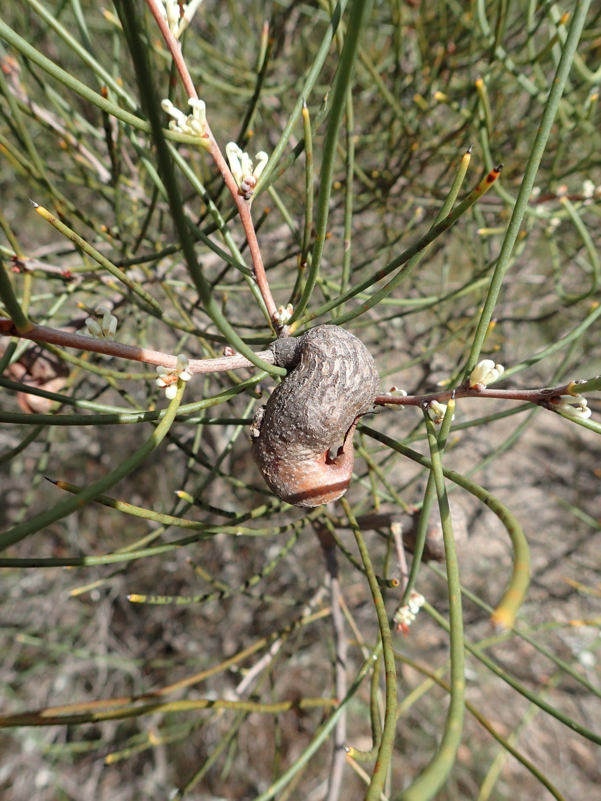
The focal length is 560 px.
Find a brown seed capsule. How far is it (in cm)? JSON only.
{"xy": [313, 415], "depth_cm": 7.7}
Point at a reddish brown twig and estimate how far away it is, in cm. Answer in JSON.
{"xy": [478, 392], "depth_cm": 7.8}
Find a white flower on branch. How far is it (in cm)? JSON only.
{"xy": [245, 168], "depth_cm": 8.7}
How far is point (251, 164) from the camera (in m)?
0.088
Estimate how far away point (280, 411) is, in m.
0.079
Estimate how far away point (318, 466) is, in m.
0.083
